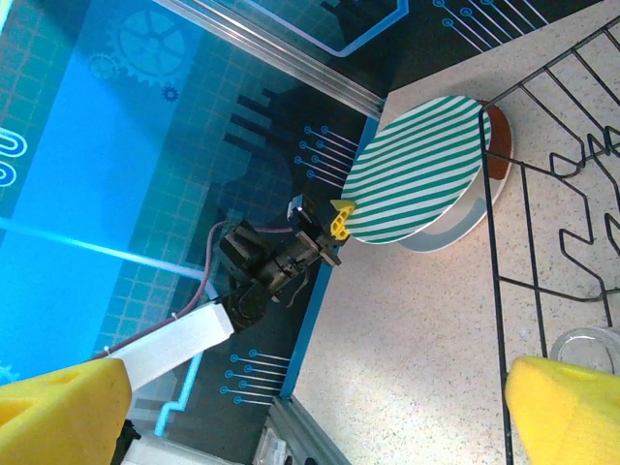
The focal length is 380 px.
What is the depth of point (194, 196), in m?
0.778
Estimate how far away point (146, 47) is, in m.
0.719
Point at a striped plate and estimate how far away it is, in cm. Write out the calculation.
Pixel: (420, 164)
Opposite edges: (351, 233), (479, 105)
Span in the image = √((479 − 351)² + (233 − 105)²) = 181 px
Physical span ≈ 24.3 cm
Distance from the camera = focal length × physical span ÷ span in the image = 380 × 24.3 ÷ 181 = 51.0 cm
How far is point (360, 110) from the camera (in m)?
0.916
